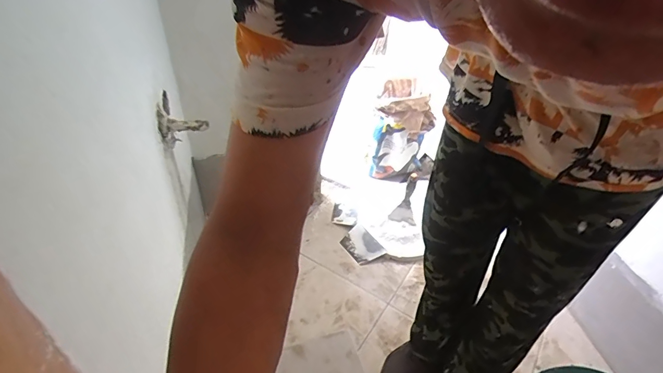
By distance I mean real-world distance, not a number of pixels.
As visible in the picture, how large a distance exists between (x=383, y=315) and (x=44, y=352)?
1.016 m

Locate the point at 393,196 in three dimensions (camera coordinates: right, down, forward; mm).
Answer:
(312, 51, 2030)

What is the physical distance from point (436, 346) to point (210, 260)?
866 mm

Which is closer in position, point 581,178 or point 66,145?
point 66,145

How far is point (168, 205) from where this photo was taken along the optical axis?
877 mm

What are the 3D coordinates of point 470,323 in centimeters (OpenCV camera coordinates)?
(32.5, 31.9, 93.8)

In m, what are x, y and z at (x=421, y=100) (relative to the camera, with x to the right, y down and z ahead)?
(0.360, -0.343, 1.600)

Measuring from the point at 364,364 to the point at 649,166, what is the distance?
83.3cm

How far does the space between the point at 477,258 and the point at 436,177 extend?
225mm

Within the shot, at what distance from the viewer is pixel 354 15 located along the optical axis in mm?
242

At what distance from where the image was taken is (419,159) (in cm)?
202.6

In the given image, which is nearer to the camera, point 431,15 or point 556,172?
point 431,15

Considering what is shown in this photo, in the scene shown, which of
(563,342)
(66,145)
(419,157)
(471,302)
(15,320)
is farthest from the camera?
(419,157)

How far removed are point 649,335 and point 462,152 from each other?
2.845ft

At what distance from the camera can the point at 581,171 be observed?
54.3 cm

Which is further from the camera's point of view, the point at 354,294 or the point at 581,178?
the point at 354,294

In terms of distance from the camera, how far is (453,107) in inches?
25.35

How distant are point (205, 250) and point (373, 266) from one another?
111.9 cm

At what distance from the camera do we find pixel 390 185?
2012mm

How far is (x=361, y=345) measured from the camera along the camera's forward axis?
113.4 centimetres

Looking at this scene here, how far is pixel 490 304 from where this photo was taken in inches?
32.50

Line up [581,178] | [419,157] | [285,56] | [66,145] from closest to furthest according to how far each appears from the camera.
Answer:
1. [285,56]
2. [66,145]
3. [581,178]
4. [419,157]

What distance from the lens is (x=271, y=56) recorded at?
0.242 meters
